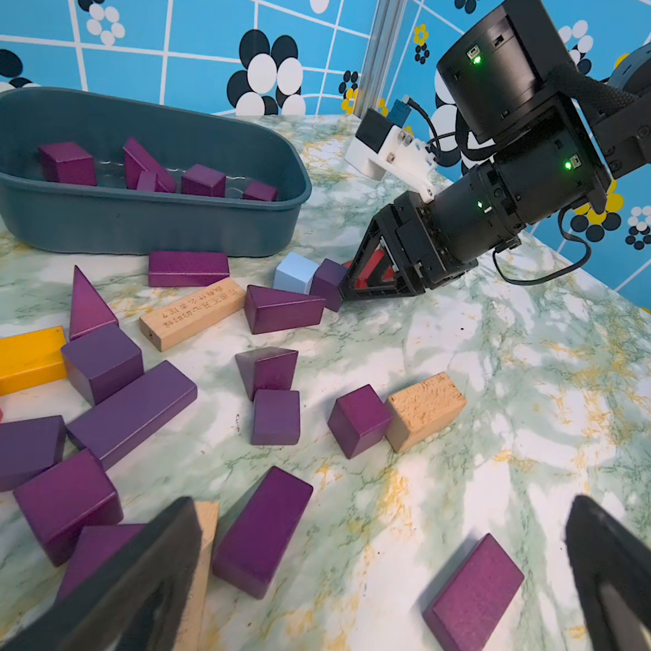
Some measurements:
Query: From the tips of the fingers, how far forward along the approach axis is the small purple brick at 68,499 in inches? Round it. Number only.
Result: 2
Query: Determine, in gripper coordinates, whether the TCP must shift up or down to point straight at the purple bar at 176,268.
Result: down
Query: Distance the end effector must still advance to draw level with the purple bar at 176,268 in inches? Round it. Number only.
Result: 9
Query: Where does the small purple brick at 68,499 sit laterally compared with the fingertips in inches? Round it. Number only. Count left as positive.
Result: 5
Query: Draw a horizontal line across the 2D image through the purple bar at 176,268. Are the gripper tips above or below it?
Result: below
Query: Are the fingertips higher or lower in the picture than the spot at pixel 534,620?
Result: higher
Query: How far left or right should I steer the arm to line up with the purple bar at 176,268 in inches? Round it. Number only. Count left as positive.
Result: 6
